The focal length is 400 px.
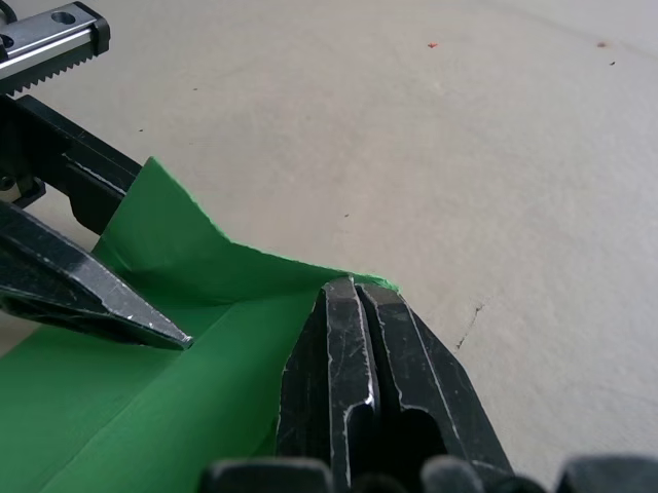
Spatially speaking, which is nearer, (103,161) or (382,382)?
(382,382)

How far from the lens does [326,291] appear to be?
0.270 ft

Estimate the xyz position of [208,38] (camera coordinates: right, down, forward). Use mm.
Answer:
(-60, -104, 200)

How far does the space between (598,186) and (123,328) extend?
0.14 metres

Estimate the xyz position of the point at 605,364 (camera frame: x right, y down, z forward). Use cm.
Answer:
(6.4, 2.8, 9.2)

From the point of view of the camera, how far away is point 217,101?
17.0 centimetres

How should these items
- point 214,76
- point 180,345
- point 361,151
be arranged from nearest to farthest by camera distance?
point 180,345 → point 361,151 → point 214,76

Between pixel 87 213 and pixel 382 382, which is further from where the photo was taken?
pixel 87 213

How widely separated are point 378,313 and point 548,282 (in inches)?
2.24

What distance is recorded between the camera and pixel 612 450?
0.269ft

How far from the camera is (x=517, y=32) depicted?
0.17 meters

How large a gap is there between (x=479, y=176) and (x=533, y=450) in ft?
0.26

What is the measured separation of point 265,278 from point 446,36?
135mm

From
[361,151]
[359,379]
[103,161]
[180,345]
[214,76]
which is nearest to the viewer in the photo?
[359,379]

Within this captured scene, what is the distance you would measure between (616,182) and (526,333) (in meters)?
0.06

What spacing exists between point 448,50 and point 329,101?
2.16 inches

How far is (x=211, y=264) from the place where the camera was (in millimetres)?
106

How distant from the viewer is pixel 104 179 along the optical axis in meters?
0.11

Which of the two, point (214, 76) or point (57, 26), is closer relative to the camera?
point (57, 26)

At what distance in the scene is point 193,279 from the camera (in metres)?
0.11

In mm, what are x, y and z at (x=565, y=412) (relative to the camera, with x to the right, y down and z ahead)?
(52, 37, 87)

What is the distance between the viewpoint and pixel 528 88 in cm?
14.7

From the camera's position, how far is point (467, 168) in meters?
0.13
